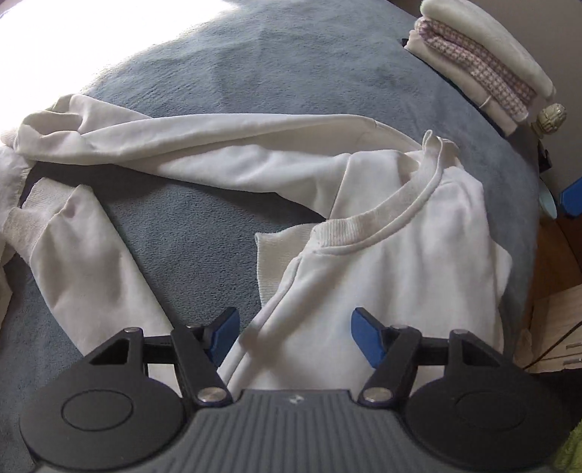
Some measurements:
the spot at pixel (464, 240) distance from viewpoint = 8.0 inches
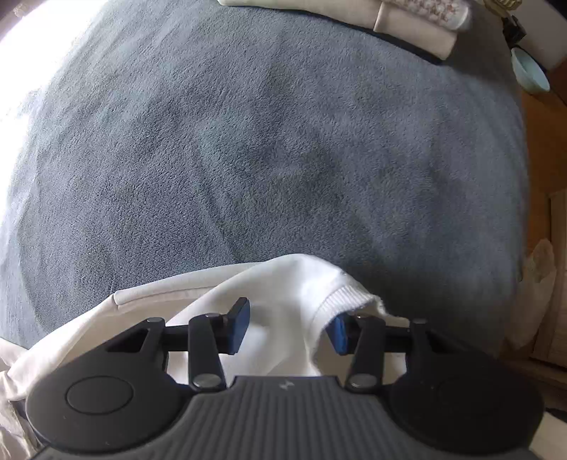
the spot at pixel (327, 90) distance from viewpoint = 7.8 inches
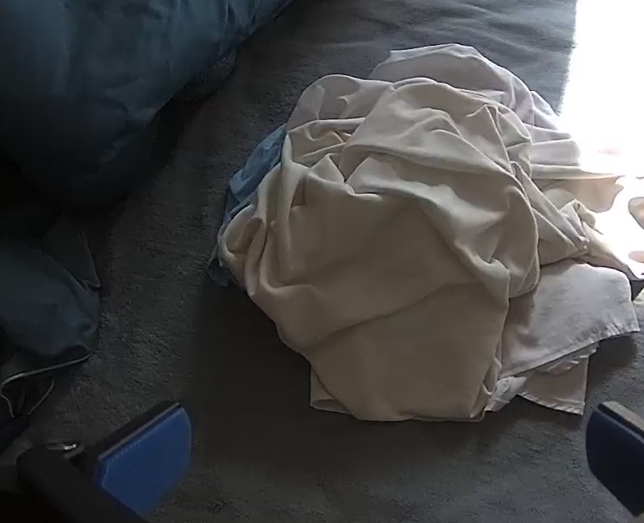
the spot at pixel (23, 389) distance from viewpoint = 19.1 inches
